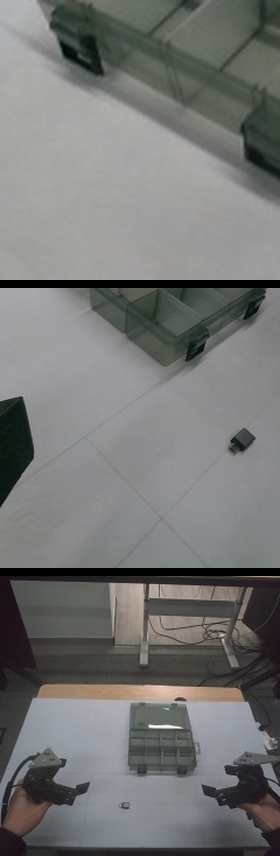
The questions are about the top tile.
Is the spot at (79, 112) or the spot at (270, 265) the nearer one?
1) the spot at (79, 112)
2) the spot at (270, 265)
2
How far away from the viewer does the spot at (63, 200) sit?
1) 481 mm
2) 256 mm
2
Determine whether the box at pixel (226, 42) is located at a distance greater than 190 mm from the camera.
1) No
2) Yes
2
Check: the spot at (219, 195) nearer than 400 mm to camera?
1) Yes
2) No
1
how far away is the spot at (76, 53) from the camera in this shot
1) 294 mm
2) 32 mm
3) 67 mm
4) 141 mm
1
